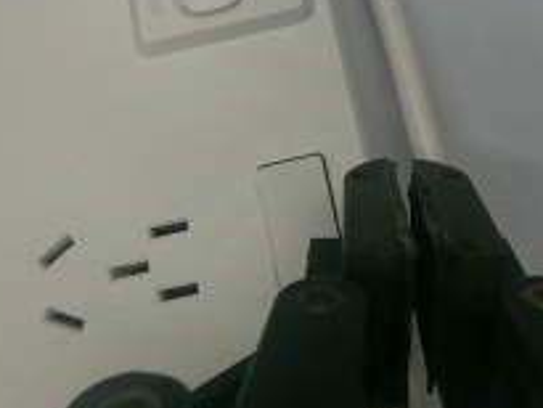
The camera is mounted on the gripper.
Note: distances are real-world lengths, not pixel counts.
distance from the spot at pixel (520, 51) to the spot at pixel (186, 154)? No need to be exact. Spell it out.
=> eight centimetres
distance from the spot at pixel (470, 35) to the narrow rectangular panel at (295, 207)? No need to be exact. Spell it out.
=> six centimetres
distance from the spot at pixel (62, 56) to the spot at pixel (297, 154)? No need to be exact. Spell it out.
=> six centimetres
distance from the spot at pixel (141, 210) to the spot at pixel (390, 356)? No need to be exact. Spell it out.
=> seven centimetres
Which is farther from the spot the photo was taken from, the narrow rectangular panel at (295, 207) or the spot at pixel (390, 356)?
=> the narrow rectangular panel at (295, 207)
